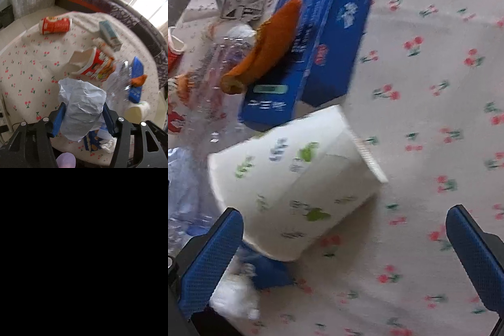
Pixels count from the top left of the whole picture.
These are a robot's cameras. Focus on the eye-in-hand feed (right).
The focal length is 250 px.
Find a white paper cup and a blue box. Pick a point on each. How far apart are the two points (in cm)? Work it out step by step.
White paper cup: at (292, 180), depth ~ 11.6 cm
Blue box: at (313, 43), depth ~ 15.7 cm
Offset in the image plane ~ 8.4 cm
Depth offset = 15.7 - 11.6 = 4.1 cm
Distance = sqrt(offset in the image plane**2 + depth offset**2) = sqrt(8.4**2 + 4.1**2) = 9.3 cm
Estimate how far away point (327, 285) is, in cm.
15.2
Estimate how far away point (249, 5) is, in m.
0.230
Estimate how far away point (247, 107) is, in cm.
17.0
